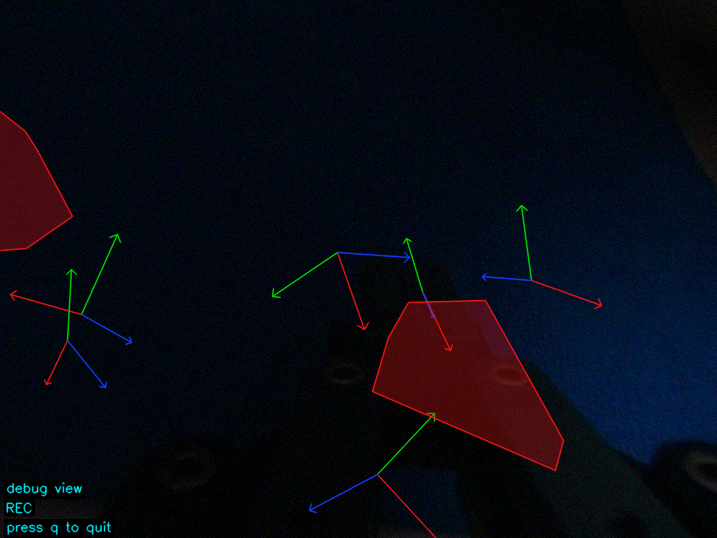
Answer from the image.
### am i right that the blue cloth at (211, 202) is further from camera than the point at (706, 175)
No

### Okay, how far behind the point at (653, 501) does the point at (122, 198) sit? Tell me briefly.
Close to 3.3 inches.

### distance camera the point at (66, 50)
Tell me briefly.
About 6.4 inches.

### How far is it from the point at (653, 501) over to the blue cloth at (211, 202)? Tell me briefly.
Just about 4.8 inches.

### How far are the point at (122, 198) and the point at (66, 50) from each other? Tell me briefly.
roughly 2.8 inches

